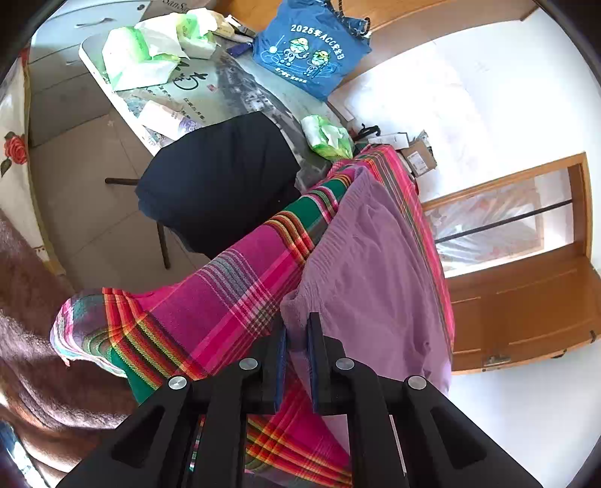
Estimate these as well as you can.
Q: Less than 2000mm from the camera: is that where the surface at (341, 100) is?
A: yes
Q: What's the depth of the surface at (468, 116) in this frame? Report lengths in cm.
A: 90.0cm
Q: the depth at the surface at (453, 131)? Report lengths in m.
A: 1.010m
